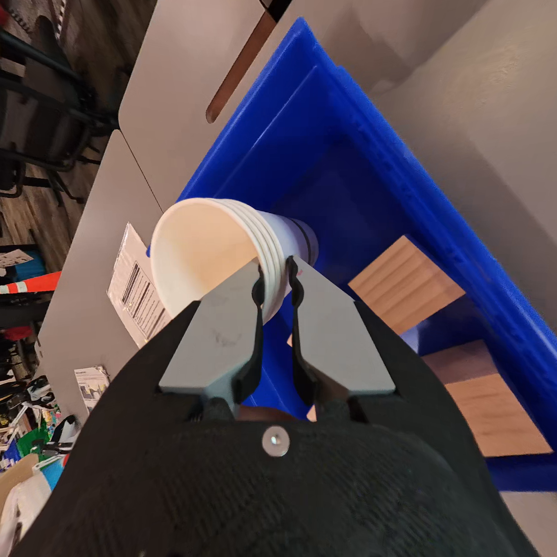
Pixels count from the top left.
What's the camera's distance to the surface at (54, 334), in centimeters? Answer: The surface at (54, 334) sits about 84.8 cm away.
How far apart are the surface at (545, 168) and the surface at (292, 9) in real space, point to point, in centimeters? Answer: It comes to 24.4 cm.
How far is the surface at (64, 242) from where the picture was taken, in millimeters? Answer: I'd estimate 2647 mm.
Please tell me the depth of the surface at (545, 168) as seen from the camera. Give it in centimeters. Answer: Roughly 15.0 cm.
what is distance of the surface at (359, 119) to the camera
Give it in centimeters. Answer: The surface at (359, 119) sits about 12.9 cm away.
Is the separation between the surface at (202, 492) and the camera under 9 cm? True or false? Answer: True.
